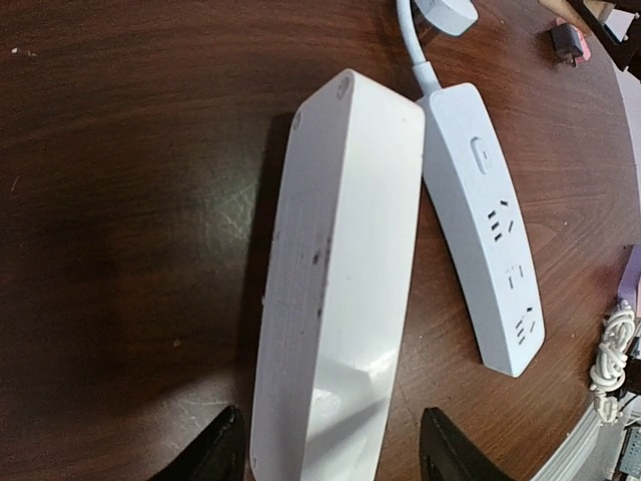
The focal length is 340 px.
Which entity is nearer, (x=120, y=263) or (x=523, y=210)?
(x=120, y=263)

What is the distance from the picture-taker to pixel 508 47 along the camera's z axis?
22.3 centimetres

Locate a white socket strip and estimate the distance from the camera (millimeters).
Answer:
[341,291], 90 millimeters

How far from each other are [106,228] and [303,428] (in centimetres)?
9.5

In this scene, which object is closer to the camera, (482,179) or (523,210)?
(482,179)

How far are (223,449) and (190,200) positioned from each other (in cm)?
8.7

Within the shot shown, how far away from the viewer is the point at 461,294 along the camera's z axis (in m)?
0.187

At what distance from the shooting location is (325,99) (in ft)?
0.358

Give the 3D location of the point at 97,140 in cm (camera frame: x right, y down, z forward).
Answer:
(-8.6, -4.1, 10.1)

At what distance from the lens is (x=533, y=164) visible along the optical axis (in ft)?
0.759

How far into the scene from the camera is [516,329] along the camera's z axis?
17.3 centimetres

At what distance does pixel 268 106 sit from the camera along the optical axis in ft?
0.433

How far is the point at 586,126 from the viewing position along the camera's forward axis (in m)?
0.307

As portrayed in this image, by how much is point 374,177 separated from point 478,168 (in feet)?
0.282

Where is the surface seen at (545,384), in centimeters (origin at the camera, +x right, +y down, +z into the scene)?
(20.2, 12.5, 25.4)

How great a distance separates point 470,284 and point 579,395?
1.023 feet

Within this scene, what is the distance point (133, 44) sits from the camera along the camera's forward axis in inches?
4.07
